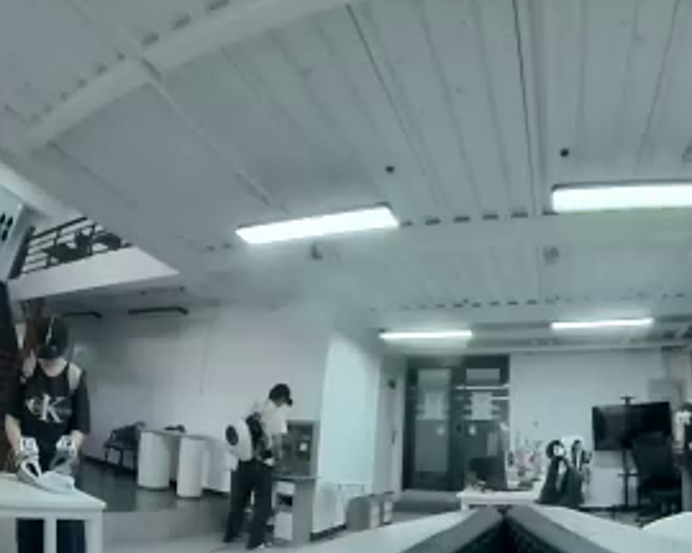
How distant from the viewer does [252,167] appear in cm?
298.3

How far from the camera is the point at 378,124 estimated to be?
2346mm

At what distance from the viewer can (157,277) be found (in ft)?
15.48

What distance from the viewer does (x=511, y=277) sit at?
12.908 ft

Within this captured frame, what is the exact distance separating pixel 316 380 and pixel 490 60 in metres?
3.75

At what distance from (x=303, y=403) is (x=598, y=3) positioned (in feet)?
14.56

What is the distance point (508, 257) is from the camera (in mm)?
3525

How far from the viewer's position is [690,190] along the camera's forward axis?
1582 millimetres

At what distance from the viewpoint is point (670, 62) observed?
52.99 inches

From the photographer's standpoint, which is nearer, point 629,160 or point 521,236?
point 629,160

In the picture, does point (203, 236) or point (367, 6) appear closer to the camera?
point (367, 6)

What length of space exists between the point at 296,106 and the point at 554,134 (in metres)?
1.55

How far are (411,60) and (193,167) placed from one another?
1.91m

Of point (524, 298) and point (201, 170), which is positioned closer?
point (201, 170)

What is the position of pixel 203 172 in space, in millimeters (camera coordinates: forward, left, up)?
(3141, 1113, 786)

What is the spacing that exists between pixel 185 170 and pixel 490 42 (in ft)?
7.90

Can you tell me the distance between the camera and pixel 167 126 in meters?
2.71

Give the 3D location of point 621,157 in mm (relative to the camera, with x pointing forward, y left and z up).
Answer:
(2011, -1681, 830)

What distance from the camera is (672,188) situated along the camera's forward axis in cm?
161.8

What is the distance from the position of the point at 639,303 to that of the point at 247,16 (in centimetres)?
482.2

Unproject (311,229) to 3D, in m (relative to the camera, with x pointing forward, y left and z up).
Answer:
(2.772, 0.238, 0.320)

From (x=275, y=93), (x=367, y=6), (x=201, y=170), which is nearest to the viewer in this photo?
(x=367, y=6)

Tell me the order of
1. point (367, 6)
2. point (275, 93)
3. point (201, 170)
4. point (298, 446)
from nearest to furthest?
point (367, 6)
point (275, 93)
point (201, 170)
point (298, 446)
